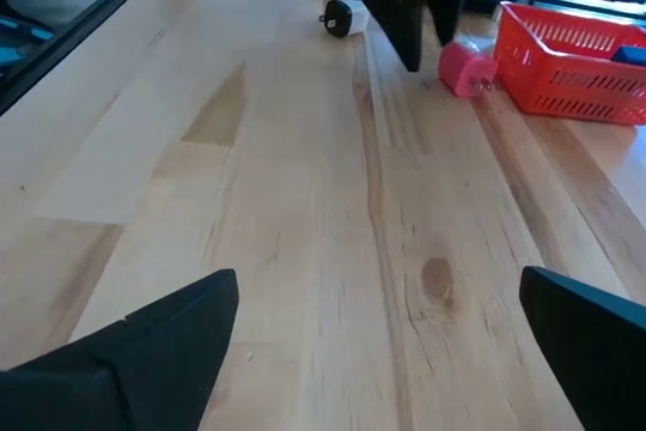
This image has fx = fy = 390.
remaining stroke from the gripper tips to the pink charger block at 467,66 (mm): 252
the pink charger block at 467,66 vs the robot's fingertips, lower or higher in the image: higher
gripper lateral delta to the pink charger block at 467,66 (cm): 8.5 right
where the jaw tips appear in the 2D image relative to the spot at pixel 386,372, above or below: above
